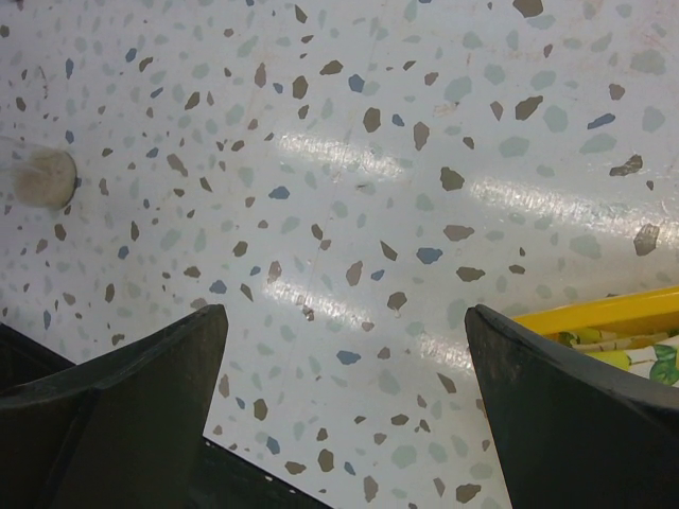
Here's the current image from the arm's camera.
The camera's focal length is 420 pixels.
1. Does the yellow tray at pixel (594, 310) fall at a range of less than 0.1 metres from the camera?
No
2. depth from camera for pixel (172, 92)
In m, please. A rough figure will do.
0.39
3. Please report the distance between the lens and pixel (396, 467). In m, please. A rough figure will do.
0.32
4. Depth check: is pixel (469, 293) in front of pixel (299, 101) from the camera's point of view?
Yes
